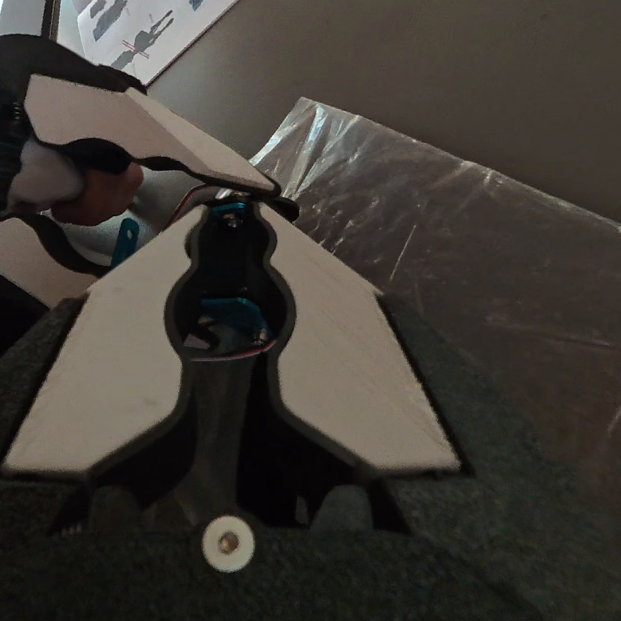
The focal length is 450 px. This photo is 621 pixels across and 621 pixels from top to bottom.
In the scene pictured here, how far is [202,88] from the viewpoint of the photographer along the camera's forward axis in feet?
0.900

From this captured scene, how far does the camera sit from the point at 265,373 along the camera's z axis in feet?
0.632

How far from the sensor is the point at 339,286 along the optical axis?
0.100 m

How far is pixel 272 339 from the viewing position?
0.187m

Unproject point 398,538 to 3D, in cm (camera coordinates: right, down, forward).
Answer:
(0.9, 2.5, 5.8)

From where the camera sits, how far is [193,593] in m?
0.050

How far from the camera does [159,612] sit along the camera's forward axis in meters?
0.048

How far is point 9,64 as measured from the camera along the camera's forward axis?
0.475 feet

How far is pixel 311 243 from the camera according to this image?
112mm

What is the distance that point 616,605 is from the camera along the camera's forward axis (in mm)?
61
